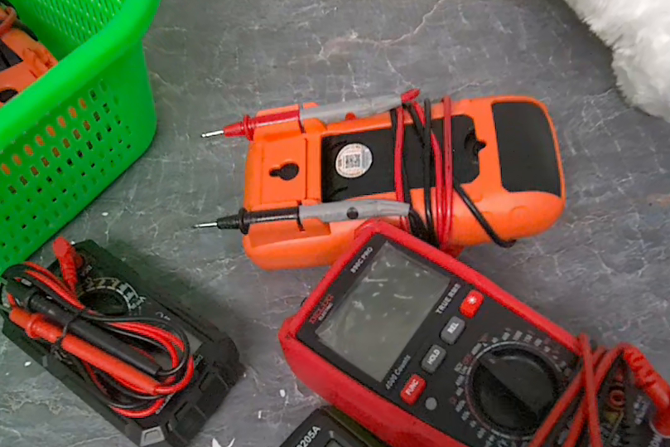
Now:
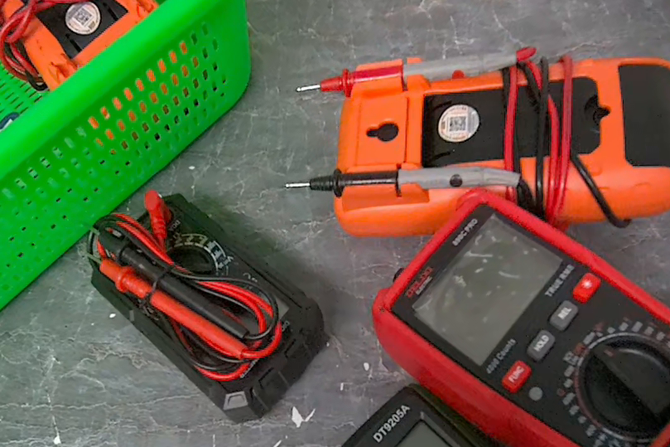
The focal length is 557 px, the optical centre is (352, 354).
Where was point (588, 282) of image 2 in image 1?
[473, 298]
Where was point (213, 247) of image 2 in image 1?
[125, 289]
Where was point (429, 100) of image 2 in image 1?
[326, 141]
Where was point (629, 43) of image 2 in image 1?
[508, 82]
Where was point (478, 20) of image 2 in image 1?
[373, 65]
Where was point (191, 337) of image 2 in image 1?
[105, 377]
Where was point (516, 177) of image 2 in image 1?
[406, 207]
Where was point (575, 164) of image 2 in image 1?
[458, 193]
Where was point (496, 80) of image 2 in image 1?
[385, 120]
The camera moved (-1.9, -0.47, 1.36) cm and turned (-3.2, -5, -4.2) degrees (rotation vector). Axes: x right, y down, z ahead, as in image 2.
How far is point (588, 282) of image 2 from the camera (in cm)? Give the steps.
Match in image 1: (473, 298)
Lens distortion: small
Without the rotation = (473, 298) rotated by (3.2, 5, 4.2) degrees = (531, 276)
Disparity in x = 531 - 588 = -57 px
Pixels from centre = 531 - 352 = 179 px
Depth = (focal length * move right - pixels from centre * move ahead) / disparity = (557 * (-1.9) - 179 * 1.36) / (-57) = (-1058.3 - 243.44) / (-57) = -1301.74 / (-57) = 22.8 cm
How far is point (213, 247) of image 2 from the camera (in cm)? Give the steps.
Match in image 1: (125, 289)
Lens distortion: small, but non-square pixels can throw off triangulation
Estimated depth ~ 28.3 cm
